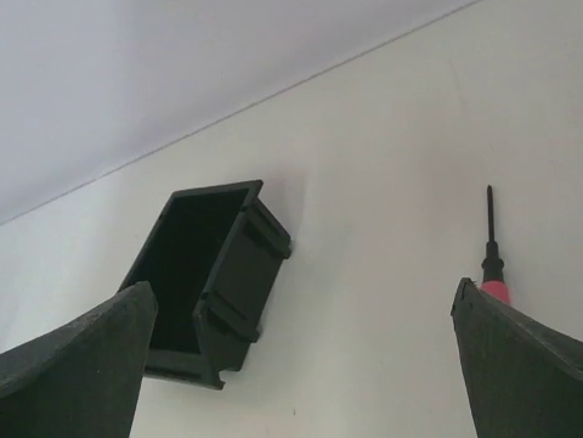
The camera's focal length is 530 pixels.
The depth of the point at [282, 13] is 663 mm.
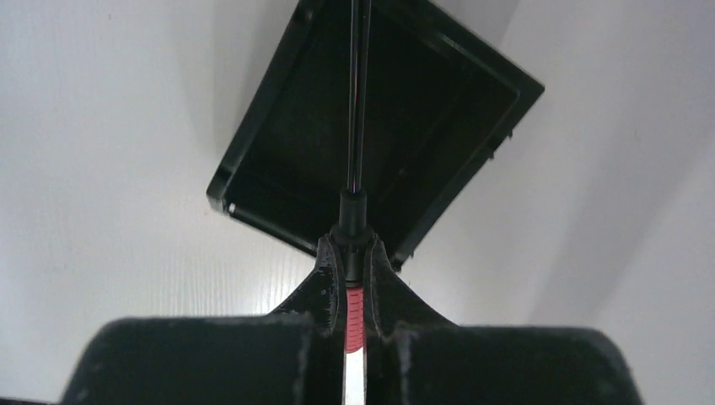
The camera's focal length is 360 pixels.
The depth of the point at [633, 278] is 340 mm.
